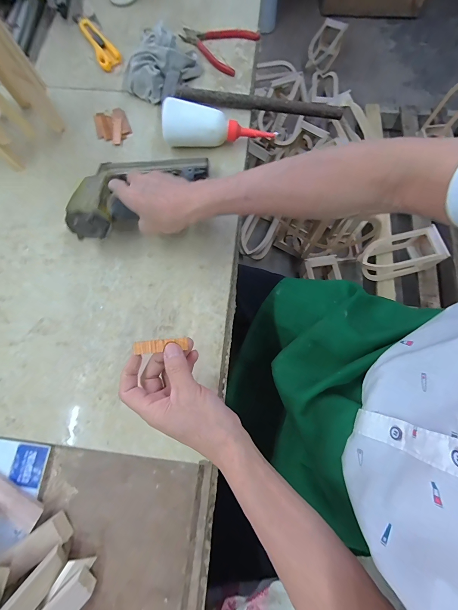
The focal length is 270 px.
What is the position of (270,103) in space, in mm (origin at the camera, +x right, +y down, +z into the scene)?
(70, -345, 465)

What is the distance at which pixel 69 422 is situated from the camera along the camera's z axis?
0.347 m

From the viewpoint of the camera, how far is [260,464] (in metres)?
0.257

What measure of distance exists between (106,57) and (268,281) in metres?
0.533

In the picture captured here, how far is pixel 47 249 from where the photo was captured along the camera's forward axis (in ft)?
1.388

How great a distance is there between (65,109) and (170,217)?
0.380m

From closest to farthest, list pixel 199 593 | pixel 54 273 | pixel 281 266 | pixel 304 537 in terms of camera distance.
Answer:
pixel 304 537, pixel 199 593, pixel 54 273, pixel 281 266

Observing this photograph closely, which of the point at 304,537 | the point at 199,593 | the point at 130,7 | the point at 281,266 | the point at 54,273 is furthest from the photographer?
the point at 281,266

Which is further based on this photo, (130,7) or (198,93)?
(130,7)

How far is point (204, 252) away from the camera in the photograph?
41.0 cm

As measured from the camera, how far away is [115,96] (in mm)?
510

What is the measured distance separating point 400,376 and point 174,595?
0.349 m

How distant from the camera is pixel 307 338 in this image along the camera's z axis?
1.464 feet

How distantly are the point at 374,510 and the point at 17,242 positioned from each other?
575 millimetres

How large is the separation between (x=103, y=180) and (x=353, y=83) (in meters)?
1.714

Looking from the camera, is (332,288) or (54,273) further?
(332,288)

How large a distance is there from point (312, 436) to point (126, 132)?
575 mm

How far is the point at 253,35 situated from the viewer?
1.721ft

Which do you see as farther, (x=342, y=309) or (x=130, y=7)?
(x=130, y=7)

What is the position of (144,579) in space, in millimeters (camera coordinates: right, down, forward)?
(-97, 314, 311)

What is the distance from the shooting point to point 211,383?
36.3 centimetres

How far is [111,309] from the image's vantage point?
392 mm

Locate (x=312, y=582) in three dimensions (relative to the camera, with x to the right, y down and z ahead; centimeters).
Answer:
(7.0, 23.3, 22.8)
